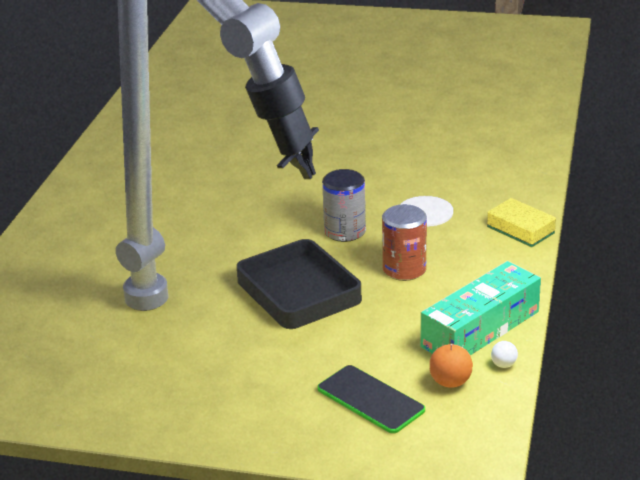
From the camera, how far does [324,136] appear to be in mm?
2697

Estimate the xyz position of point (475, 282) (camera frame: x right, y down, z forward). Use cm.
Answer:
(24.5, 6.7, 211.4)

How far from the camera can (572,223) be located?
3604 mm

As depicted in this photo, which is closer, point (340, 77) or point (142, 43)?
point (142, 43)

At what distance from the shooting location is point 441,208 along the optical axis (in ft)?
7.99

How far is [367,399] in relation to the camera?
197.1 centimetres

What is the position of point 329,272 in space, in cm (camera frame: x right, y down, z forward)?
(1.6, 5.5, 227.1)

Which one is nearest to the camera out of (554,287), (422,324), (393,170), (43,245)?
(422,324)

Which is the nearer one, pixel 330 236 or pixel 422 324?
pixel 422 324

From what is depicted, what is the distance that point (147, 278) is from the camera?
2.18 metres

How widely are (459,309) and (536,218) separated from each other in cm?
35.8

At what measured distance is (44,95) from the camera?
4.39 meters

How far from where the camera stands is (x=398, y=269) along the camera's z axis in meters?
2.23

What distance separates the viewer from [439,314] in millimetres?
2044

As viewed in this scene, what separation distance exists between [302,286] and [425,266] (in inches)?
8.26

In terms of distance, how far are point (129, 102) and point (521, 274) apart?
67.0 centimetres

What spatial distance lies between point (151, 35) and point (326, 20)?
67.36 inches
